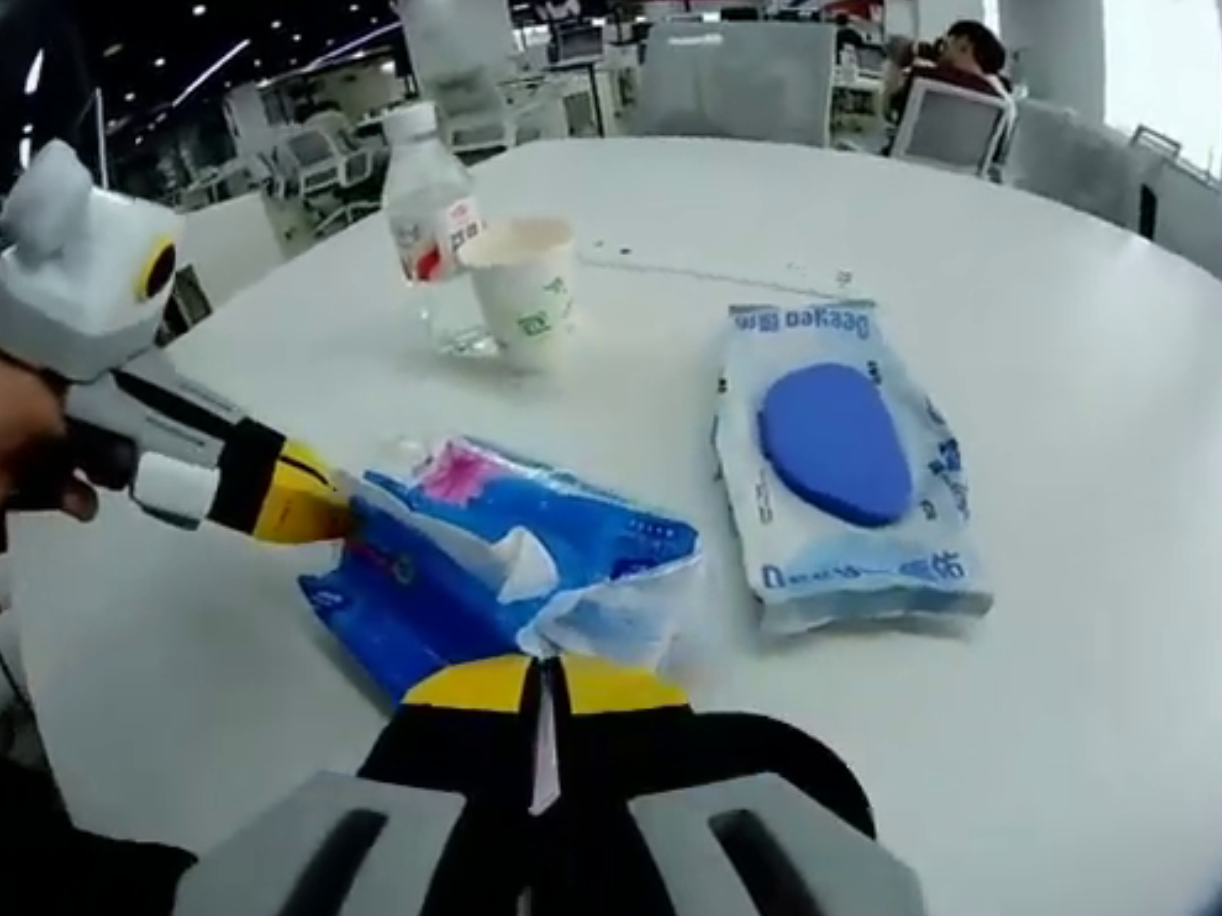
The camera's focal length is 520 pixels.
Operator: To tow the blue tissue pack at (840,455) toward the nearer side edge of the picture, do you pull it right?
Robot: yes
Operator: Put a dot at the midpoint of the paper cup at (522,258) and the blue tissue pack at (840,455): is the blue tissue pack at (840,455) to the dot's left or right?
Robot: right
Operator: Trimming the image upward from its lower edge, which of the blue tissue pack at (840,455) or the paper cup at (522,258) is the last to be trimmed off?
Robot: the paper cup
